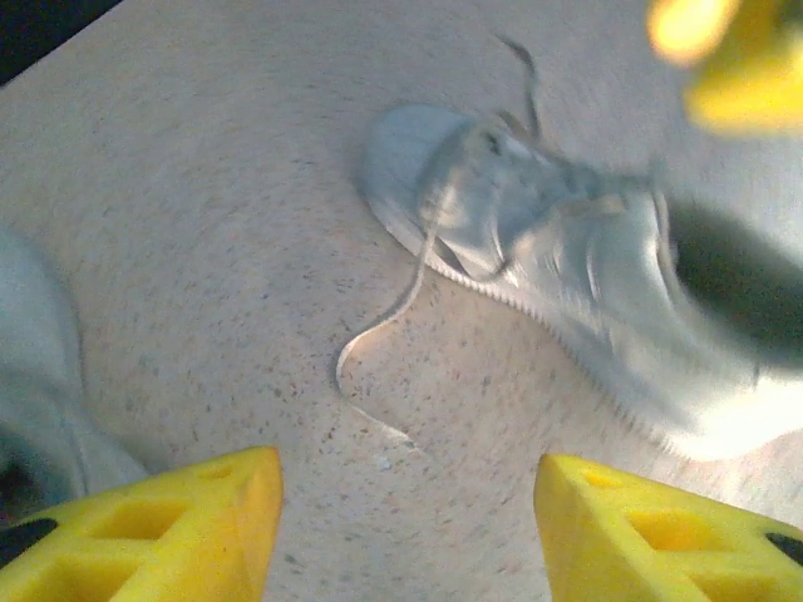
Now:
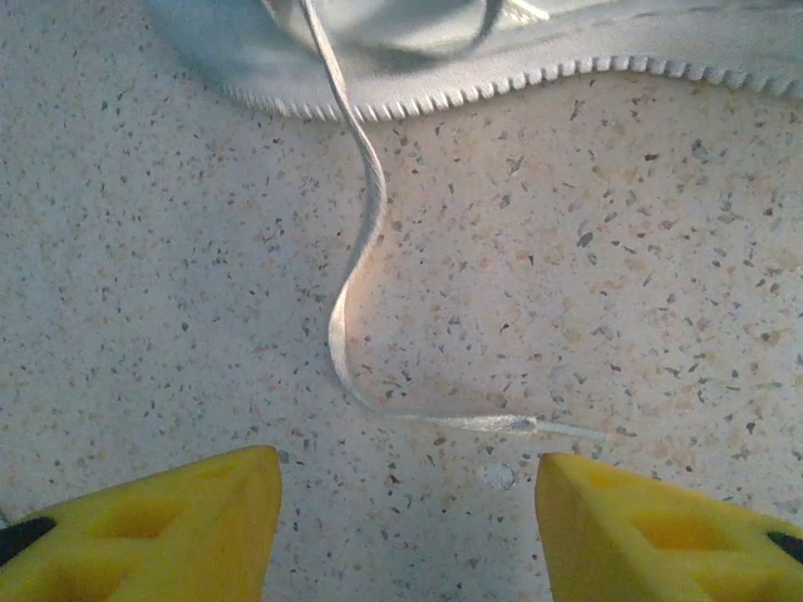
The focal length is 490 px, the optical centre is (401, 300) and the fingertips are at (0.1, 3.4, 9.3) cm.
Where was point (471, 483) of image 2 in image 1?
[367, 459]
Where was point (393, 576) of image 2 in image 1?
[298, 482]
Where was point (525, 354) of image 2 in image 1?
[429, 415]
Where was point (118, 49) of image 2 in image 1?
[323, 141]
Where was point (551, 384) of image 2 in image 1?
[432, 435]
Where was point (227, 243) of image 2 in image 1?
[317, 272]
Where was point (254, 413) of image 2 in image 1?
[275, 361]
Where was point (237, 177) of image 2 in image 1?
[343, 245]
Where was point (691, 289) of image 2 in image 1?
[515, 430]
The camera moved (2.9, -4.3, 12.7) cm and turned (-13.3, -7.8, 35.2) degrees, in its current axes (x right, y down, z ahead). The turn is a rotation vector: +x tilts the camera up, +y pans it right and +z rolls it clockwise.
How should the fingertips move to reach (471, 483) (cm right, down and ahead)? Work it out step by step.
Same point in image 1: (367, 459)
Lens distortion: small
With the camera's turn undone = (367, 459) rotated by (13.3, 7.8, -35.2) degrees = (491, 319)
Disparity in y = 319 - 483 = -164 px
Pixels from centre = 319 - 300 = 19 px
Depth = (focal length · move down - pixels from centre · move ahead) / disparity = (490 · (-4.3) - 19 · 12.7) / (-164) = (-2107 - 241.3) / (-164) = -2348.3 / (-164) = 14.3 cm
Right of the camera = (x - centre x) · depth / focal length = (471 - 401) · 14.3 / 490 = 2.0 cm
Down from the camera = (y - centre y) · depth / focal length = (483 - 300) · 14.3 / 490 = 5.3 cm
Offset = (right, down, depth) - fingertips = (2.0, 5.3, 14.3) - (0.1, 3.4, 9.3) = (1.9, 1.9, 5.0) cm
Would the fingertips close on that exact spot? no
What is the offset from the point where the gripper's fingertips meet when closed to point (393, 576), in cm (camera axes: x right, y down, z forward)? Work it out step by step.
Same point in image 1: (298, 482)
Lens distortion: small
With the camera's turn undone = (298, 482) rotated by (13.3, 7.8, -35.2) degrees = (449, 371)
Disparity in y = 371 - 576 = -205 px
Pixels from centre = 371 - 300 = 71 px
Depth = (focal length · move down - pixels from centre · move ahead) / disparity = (490 · (-4.3) - 71 · 12.7) / (-205) = (-2107 - 901.7) / (-205) = -3008.7 / (-205) = 14.7 cm
Right of the camera = (x - centre x) · depth / focal length = (393 - 401) · 14.7 / 490 = -0.2 cm
Down from the camera = (y - centre y) · depth / focal length = (576 - 300) · 14.7 / 490 = 8.3 cm
Offset = (right, down, depth) - fingertips = (-0.2, 8.3, 14.7) - (0.1, 3.4, 9.3) = (-0.3, 4.9, 5.4) cm
Would the fingertips close on that exact spot? no
